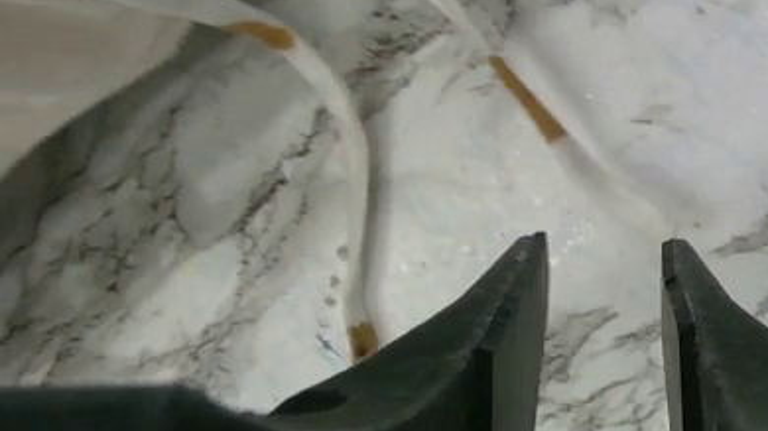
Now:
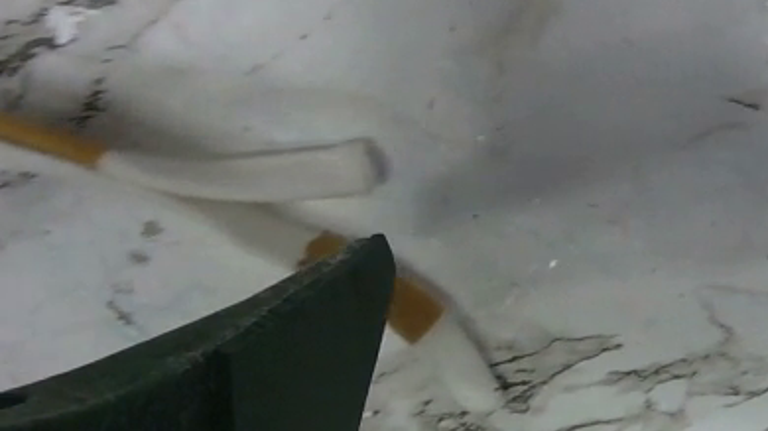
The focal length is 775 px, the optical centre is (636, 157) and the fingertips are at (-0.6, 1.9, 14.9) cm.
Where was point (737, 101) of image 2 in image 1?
[637, 120]
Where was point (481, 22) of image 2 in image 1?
[481, 113]
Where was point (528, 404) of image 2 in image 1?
[567, 373]
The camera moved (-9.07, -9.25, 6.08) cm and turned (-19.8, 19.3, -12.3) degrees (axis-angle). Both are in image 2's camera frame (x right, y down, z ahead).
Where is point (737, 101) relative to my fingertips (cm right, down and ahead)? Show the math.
In image 1: (637, 120)
Lens distortion: small
Corrected for the turn = (637, 120) rotated by (19.8, -19.3, 12.3) degrees = (395, -206)
Parallax in x = 395 - 737 = -342 px
Pixels from centre = 395 - 636 = -241 px
Depth = (focal length · move right - pixels from centre · move ahead) / parallax = (775 · (-9.07) - (-241) · 6.08) / (-342) = (-7029.25 - (-1465.28)) / (-342) = -5563.97 / (-342) = 16.3 cm
Right of the camera = (x - centre x) · depth / focal length = (737 - 636) · 16.3 / 775 = 2.1 cm
Down from the camera = (y - centre y) · depth / focal length = (101 - 157) · 16.3 / 775 = -1.2 cm
From the fingertips = (right, down, depth) - fingertips = (2.1, -1.2, 16.3) - (-0.6, 1.9, 14.9) = (2.7, -3.1, 1.4) cm
If I closed now, would that point be between the fingertips? no
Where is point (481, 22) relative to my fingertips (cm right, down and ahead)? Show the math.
In image 1: (481, 113)
Lens distortion: small
Corrected for the turn = (481, 113) rotated by (19.8, -19.3, 12.3) degrees = (194, -277)
Parallax in y = -277 - 22 = -299 px
Pixels from centre = -277 - 157 = -434 px
Depth = (focal length · move down - pixels from centre · move ahead) / parallax = (775 · (-9.25) - (-434) · 6.08) / (-299) = (-7168.75 - (-2638.72)) / (-299) = -4530.03 / (-299) = 15.2 cm
Right of the camera = (x - centre x) · depth / focal length = (481 - 636) · 15.2 / 775 = -3.0 cm
Down from the camera = (y - centre y) · depth / focal length = (22 - 157) · 15.2 / 775 = -2.6 cm
From the fingertips = (right, down, depth) - fingertips = (-3.0, -2.6, 15.2) - (-0.6, 1.9, 14.9) = (-2.4, -4.5, 0.3) cm
If I closed now, would that point be between the fingertips? no
